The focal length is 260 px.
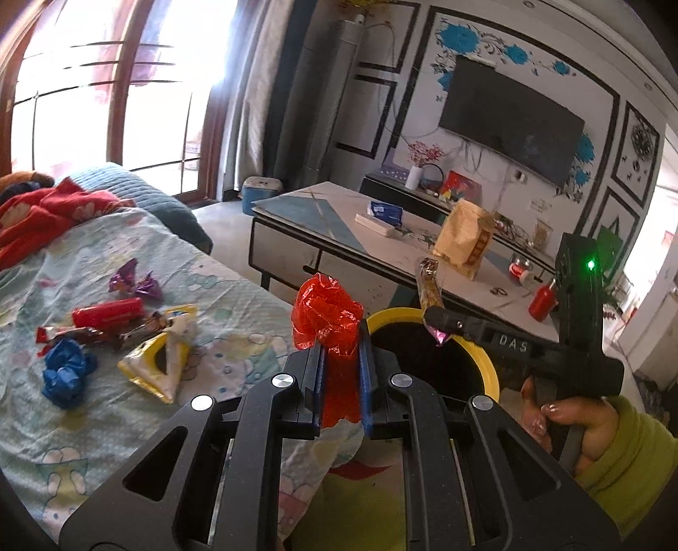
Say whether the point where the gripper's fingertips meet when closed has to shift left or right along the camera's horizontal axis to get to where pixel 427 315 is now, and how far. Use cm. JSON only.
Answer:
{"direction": "right", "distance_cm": 8.0}

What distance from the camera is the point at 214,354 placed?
23.8 cm

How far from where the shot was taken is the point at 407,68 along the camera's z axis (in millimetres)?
1821

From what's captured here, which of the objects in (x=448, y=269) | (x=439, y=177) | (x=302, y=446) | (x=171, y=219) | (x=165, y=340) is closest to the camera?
(x=302, y=446)

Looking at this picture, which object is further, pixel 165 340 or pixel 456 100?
pixel 456 100

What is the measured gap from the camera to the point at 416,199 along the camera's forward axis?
189.8cm

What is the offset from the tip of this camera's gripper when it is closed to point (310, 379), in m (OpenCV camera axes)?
(-0.009, 0.002, -0.047)

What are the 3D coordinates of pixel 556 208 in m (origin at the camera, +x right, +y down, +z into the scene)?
(1.933, -0.549, 1.676)

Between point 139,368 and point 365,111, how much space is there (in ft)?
8.502

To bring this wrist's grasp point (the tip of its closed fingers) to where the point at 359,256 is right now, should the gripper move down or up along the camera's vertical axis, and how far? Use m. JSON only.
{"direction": "up", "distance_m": 0.080}

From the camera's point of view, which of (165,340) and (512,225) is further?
(512,225)

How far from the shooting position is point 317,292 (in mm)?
125

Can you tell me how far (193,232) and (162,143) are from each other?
1.250m

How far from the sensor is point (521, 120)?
1.509 metres

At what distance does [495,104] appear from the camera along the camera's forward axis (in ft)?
5.110

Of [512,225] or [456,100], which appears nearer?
[456,100]

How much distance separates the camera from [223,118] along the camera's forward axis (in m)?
1.624

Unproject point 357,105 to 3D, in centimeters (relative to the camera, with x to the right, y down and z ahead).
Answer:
(17.9, -158.4, 216.3)

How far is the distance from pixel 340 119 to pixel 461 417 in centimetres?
254.2

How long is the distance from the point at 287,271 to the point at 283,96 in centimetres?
163.5

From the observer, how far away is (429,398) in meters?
0.069

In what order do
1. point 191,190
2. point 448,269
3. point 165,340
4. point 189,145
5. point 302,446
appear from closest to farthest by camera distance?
point 302,446 → point 165,340 → point 448,269 → point 189,145 → point 191,190

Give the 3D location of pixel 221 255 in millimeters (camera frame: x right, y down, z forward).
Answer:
(-677, -82, 1394)

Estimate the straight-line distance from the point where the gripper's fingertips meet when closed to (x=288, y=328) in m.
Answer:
0.183

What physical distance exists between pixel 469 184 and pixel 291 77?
70.08 inches

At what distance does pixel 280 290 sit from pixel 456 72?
7.340 ft

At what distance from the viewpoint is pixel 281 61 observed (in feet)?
4.935
